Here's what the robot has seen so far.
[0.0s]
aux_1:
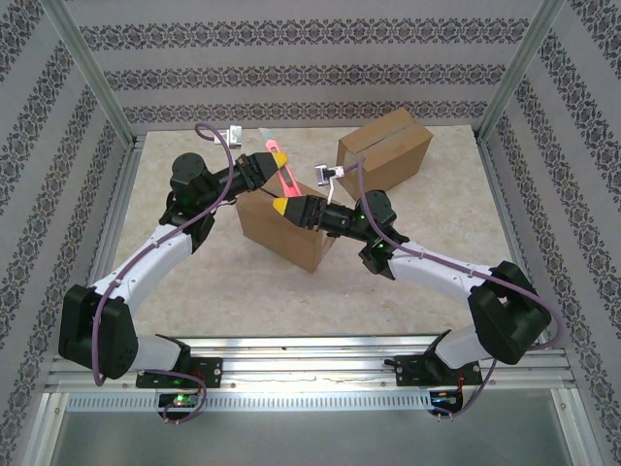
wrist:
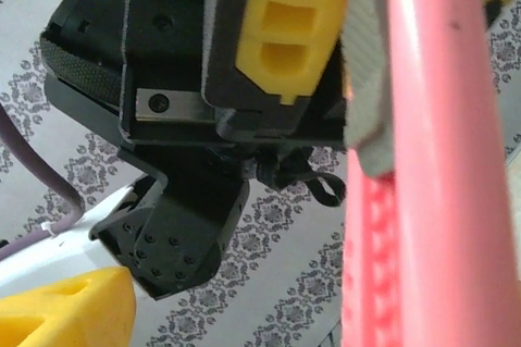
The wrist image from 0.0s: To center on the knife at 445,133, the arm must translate right.
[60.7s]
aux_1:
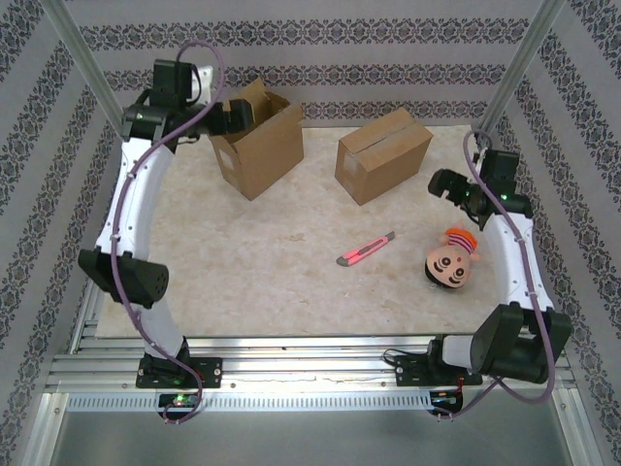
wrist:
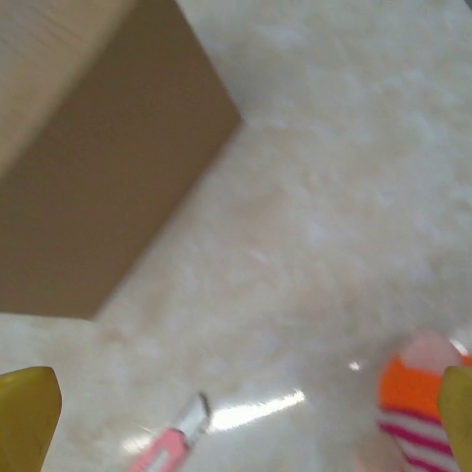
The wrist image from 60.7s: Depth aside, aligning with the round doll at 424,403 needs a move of 9 cm to the right and 9 cm down.
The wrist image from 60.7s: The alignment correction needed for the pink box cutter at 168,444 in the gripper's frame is 6 cm to the left and 20 cm down.
